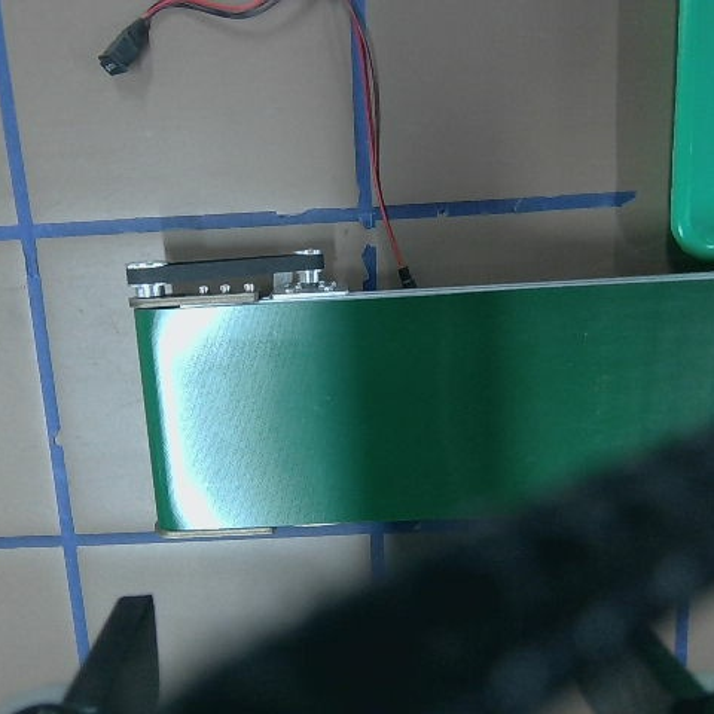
Find the left/right offset of the plug at (131, 43) relative to the tips of the gripper. Give it in millimeters. Roughly is fine. Spell it out.
One hundred twenty-seven millimetres to the left
Please report the up or down distance, in the wrist camera image, between the gripper's pointing line and the plug at (131, 43). Give it in millimeters. Roughly is fine. Spell it out.
Two hundred twenty-seven millimetres up
In gripper-forward terms, how far away is the plug at (131, 43) from the tips in millimeters? Roughly is fine. Spell it out.
Three hundred eight millimetres
